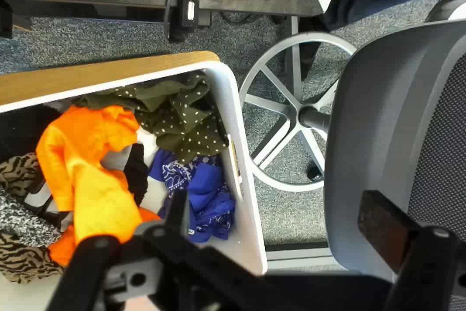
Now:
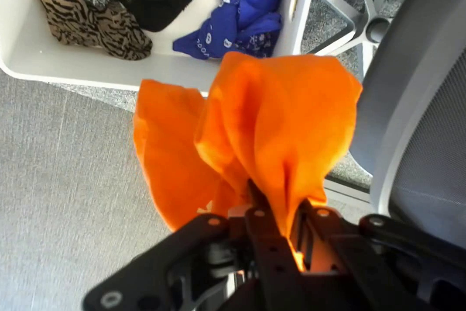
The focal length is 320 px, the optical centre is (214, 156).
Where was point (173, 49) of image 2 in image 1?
hidden
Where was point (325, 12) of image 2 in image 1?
[255, 107]
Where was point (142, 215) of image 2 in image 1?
out of view
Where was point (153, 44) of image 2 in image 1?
hidden
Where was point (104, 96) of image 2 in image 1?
hidden
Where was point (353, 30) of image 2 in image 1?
[287, 119]
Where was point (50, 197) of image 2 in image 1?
out of view
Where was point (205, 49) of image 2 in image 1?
hidden
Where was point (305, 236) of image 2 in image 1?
on the gripper
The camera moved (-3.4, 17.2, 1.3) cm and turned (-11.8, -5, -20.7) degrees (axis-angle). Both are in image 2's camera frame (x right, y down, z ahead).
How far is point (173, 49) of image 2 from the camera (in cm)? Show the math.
Match in image 1: hidden, so can't triangulate
Estimated depth ≈ 54.7 cm
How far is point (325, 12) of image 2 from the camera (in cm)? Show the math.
Match in image 1: (255, 107)
Lens distortion: small
Without the rotation = (255, 107) rotated by (11.8, 5, 20.7) degrees = (314, 61)
Disparity in y = 61 − 12 = 49 px
Pixels from centre = 61 − 156 = -95 px
Depth = (focal length × move down − pixels from centre × move ahead) / disparity = (320 × 17.2 − (-95) × 1.3) / 49 = (5504 − (-123.5)) / 49 = 5627.5 / 49 = 114.8 cm
